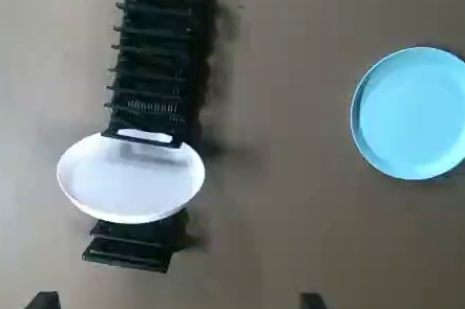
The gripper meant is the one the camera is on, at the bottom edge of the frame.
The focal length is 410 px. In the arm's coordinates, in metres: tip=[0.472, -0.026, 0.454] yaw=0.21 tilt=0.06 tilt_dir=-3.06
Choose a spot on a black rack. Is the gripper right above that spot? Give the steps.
Black rack: pixel (160, 71)
Where the gripper would land: (217, 158)
Error right in the picture ≈ -0.077 m
Error up in the picture ≈ 0.125 m
Picture right, in the arm's axes = (cos(yaw), sin(yaw)) = (cos(0.21), sin(0.21)) = (0.978, 0.208)
Picture up, in the arm's axes = (-sin(yaw), cos(yaw)) = (-0.208, 0.978)
Move = error right × picture right + error up × picture up = -0.077 × (0.978, 0.208) + 0.125 × (-0.208, 0.978) = (-0.101, 0.106) m
Target = tip + move = (0.472, -0.026) + (-0.101, 0.106) = (0.371, 0.080) m
Length of the move = √((-0.101)² + 0.106²) = 0.146 m
Lined up (within 0.02 m)? 0.146 ≥ 0.02, so no
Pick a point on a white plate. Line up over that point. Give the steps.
White plate: pixel (121, 181)
Where the gripper would land: (217, 158)
Error right in the picture ≈ -0.122 m
Error up in the picture ≈ -0.019 m
Picture right, in the arm's axes = (cos(yaw), sin(yaw)) = (cos(0.21), sin(0.21)) = (0.978, 0.208)
Picture up, in the arm's axes = (-sin(yaw), cos(yaw)) = (-0.208, 0.978)
Move = error right × picture right + error up × picture up = -0.122 × (0.978, 0.208) + (-0.019) × (-0.208, 0.978) = (-0.115, -0.044) m
Target = tip + move = (0.472, -0.026) + (-0.115, -0.044) = (0.357, -0.070) m
Length of the move = √((-0.115)² + (-0.044)²) = 0.123 m
Lined up already (within 0.02 m)? 0.123 ≥ 0.02, so no
